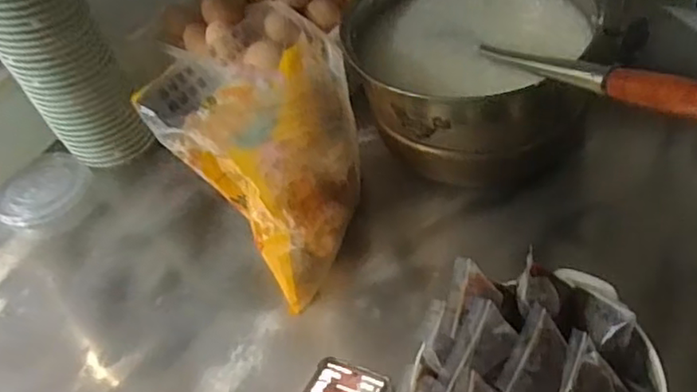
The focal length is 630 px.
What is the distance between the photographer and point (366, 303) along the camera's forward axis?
666 mm

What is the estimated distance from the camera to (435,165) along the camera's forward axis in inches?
28.23

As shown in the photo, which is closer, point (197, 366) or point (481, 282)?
point (481, 282)

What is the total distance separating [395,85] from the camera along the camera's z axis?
0.706 metres

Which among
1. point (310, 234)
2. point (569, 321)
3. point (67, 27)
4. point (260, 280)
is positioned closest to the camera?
point (569, 321)

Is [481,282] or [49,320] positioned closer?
[481,282]

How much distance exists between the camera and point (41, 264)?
0.835m

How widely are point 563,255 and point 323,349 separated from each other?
0.922ft

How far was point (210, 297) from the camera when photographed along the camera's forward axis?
2.406ft

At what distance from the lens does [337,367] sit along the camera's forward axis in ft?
1.985

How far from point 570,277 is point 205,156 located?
0.365 m

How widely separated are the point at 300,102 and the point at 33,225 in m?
0.380

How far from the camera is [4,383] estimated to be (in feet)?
2.377

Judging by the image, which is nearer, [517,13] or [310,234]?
[310,234]

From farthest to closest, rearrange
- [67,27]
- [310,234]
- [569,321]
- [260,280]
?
[67,27]
[260,280]
[310,234]
[569,321]

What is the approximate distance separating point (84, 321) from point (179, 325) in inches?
5.03

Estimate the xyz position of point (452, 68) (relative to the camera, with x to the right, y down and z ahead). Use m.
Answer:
(0.119, -0.139, 0.707)

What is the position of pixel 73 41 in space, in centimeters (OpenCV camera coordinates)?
(-29.8, -16.9, 82.5)

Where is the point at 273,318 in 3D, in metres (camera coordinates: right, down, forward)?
(-0.074, 0.131, 0.685)

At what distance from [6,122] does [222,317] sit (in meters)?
0.403

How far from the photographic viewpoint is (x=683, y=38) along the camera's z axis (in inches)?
31.38

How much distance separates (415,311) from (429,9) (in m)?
0.374

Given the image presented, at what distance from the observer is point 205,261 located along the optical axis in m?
0.793
